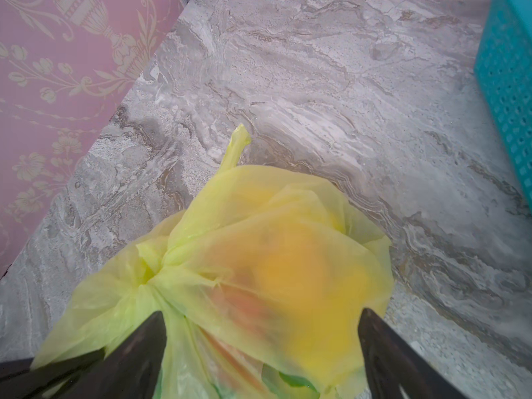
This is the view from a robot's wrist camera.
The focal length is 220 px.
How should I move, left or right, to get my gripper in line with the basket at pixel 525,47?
Right, I think.
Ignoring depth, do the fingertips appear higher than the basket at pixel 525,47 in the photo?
No.
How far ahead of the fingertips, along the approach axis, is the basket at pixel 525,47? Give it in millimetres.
It's 132 millimetres.
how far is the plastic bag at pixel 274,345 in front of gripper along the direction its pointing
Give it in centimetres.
Looks like 2.0 centimetres.
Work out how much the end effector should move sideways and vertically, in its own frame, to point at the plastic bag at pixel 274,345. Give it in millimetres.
Shift 10 millimetres right and 48 millimetres down.
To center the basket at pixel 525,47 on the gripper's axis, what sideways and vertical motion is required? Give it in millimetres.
Go 201 millimetres right and 104 millimetres up.
